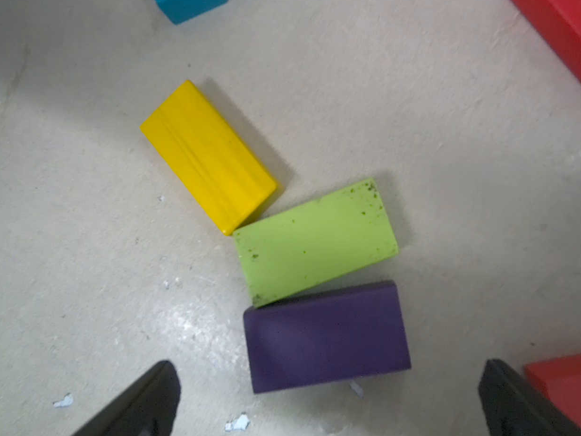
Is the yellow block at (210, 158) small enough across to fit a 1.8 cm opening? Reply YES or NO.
NO.
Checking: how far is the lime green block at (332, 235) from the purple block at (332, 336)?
About 4 cm.
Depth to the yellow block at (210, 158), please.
About 13 cm.
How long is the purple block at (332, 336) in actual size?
About 6 cm.
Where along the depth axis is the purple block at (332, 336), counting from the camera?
About 12 cm.
